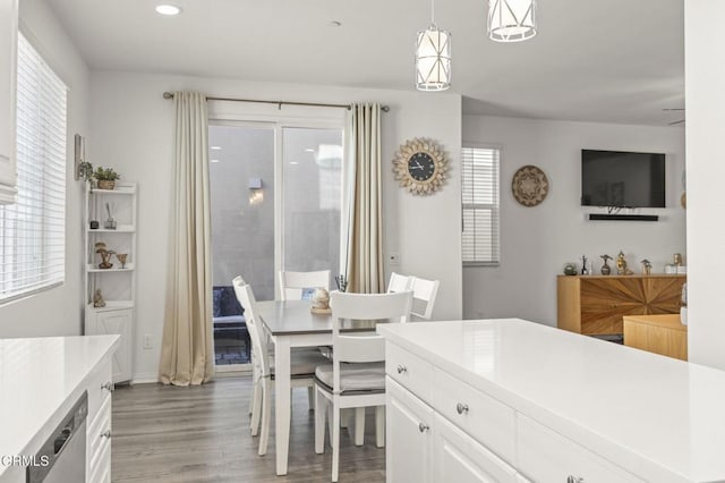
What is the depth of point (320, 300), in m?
3.717
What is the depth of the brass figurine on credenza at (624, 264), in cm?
700.0
